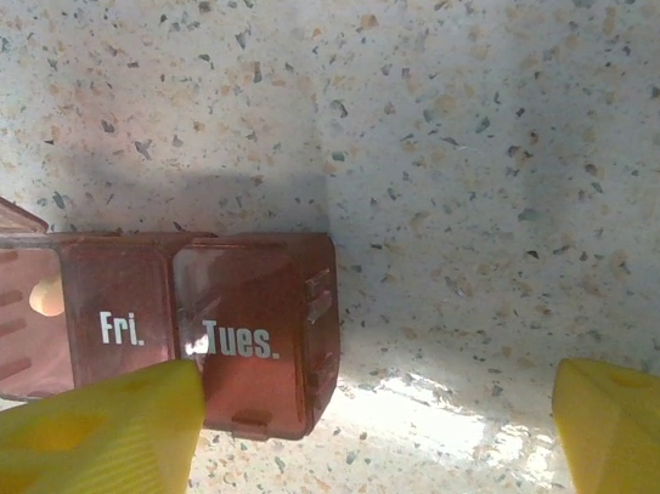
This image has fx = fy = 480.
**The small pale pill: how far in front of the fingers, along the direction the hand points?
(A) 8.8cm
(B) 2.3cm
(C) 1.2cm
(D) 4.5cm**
(B)

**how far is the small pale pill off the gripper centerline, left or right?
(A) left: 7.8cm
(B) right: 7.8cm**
(A)

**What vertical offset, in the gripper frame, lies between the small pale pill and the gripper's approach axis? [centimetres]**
up: 0.3cm

